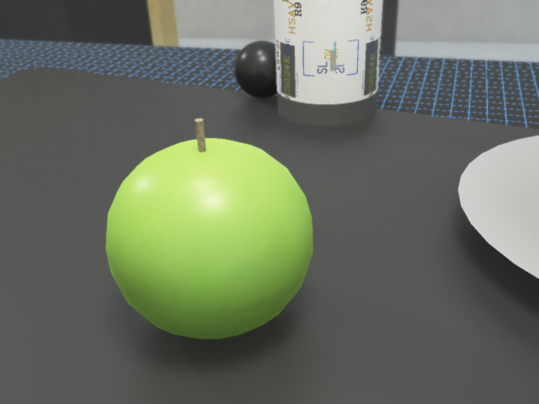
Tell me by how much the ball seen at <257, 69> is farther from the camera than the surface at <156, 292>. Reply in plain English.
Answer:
The distance from the camera to the ball seen at <257, 69> exceeds that to the surface at <156, 292> by 22.2cm.
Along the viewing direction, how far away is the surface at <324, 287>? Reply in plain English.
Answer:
From where the picture was taken, the surface at <324, 287> is about 21.6cm away.
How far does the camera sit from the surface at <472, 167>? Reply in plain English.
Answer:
The range from the camera to the surface at <472, 167> is 26.4cm.
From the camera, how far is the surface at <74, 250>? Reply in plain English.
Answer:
The depth of the surface at <74, 250> is 24.6cm.
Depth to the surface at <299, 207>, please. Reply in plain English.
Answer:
In camera coordinates, the surface at <299, 207> has a depth of 17.7cm.
